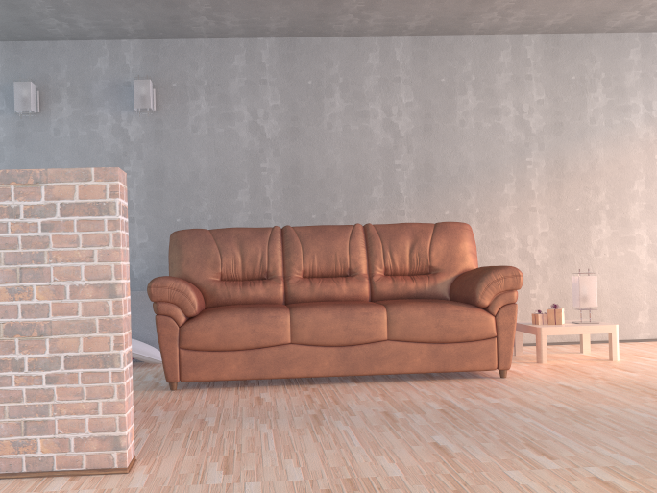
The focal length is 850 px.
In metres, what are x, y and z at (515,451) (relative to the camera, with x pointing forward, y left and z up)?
(3.11, -0.68, -0.74)

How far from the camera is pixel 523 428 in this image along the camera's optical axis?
3531 mm

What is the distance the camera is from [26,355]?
2.88m

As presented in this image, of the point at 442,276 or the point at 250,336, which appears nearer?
the point at 250,336

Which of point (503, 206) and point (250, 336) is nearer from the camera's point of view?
point (250, 336)

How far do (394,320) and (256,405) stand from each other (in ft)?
3.47

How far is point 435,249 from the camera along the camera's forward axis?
568 centimetres

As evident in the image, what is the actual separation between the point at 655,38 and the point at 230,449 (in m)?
5.34

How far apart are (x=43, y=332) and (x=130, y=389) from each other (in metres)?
0.37

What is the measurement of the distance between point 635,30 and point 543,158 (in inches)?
48.9

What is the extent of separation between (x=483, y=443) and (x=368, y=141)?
3801 mm

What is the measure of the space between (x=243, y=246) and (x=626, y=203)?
10.6ft

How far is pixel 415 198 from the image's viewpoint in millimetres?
6732

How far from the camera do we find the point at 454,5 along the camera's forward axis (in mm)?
5993

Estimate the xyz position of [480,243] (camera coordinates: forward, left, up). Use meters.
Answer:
(6.77, -1.20, 0.02)

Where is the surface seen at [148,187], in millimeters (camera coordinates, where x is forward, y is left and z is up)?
(6533, 1390, 452)

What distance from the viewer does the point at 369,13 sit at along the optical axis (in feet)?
20.1

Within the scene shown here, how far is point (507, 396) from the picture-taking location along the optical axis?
435cm

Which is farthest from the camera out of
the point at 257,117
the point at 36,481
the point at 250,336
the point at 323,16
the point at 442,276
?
the point at 257,117

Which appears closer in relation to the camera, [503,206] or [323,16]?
[323,16]

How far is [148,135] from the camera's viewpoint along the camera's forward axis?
21.5 feet

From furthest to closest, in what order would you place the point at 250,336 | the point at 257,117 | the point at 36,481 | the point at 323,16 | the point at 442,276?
1. the point at 257,117
2. the point at 323,16
3. the point at 442,276
4. the point at 250,336
5. the point at 36,481

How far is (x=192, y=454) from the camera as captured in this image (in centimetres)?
318
